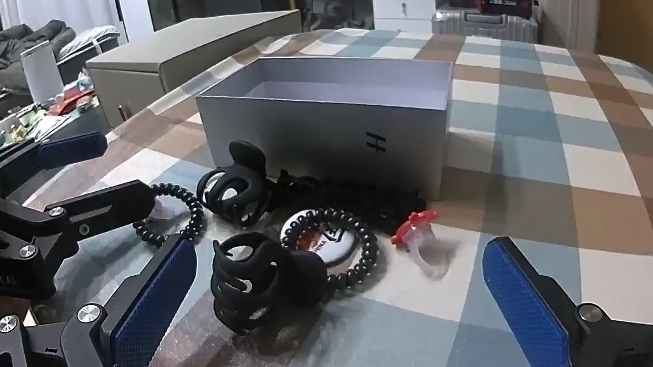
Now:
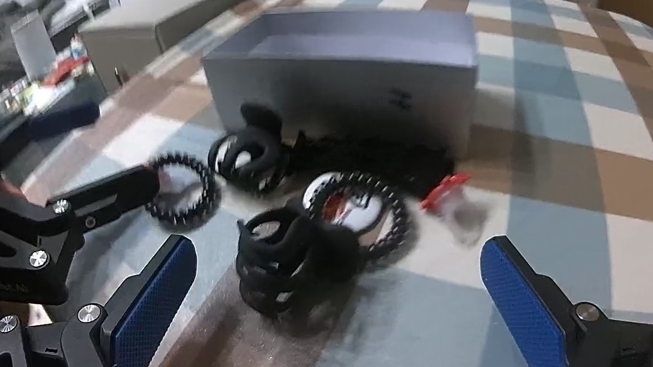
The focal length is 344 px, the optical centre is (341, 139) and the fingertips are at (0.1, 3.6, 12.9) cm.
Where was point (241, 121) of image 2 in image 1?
[230, 159]
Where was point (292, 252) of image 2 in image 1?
[262, 270]
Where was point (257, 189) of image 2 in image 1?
[240, 221]
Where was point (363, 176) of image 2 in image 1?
[337, 212]
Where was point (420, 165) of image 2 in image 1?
[391, 204]
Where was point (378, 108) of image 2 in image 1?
[356, 150]
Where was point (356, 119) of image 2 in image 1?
[334, 161]
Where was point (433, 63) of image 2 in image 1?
[407, 107]
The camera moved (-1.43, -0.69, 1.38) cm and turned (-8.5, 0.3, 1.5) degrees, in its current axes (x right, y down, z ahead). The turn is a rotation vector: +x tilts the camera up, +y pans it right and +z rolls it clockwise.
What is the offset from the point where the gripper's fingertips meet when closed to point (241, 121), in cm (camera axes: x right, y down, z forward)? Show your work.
Same point in image 1: (230, 159)
Lens distortion: too large to triangulate
Depth by eye ~ 25.0 cm
Right of the camera ~ -7.5 cm
Down from the camera ~ -1.3 cm
Offset = (right, down, depth) - fingertips = (-7.5, -1.3, 25.0) - (0.1, 3.6, 12.9) = (-7.6, -4.9, 12.1) cm
Would closing now pinch that exact spot? no
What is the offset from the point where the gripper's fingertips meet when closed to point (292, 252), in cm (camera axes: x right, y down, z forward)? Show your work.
Same point in image 1: (262, 270)
Lens distortion: too large to triangulate
Depth by eye ~ 12.0 cm
Right of the camera ~ -1.8 cm
Down from the camera ~ 4.1 cm
Offset = (right, down, depth) - fingertips = (-1.8, 4.1, 12.0) - (0.1, 3.6, 12.9) = (-1.9, 0.5, -0.9) cm
Would closing now pinch that exact spot? yes
